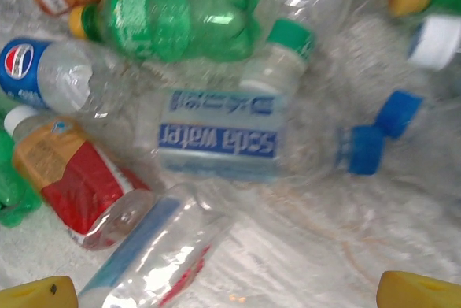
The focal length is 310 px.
Which side of the image centre is crowded by the white bottle cap at x=440, y=35, left or right?
right

If the photo were cut along a vertical line running between the white bottle cap at x=440, y=35 and the green bottle at x=167, y=22, which piece would hold the white bottle cap at x=440, y=35, the right or left one?
right

